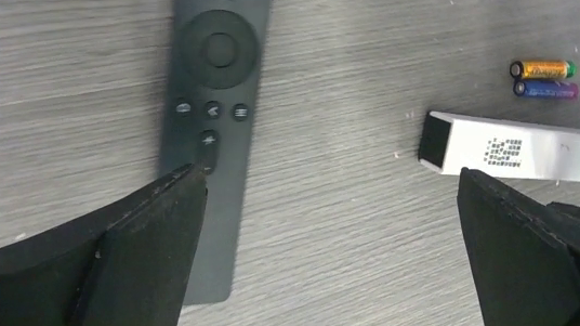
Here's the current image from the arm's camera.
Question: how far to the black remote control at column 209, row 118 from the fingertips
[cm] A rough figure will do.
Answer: 7

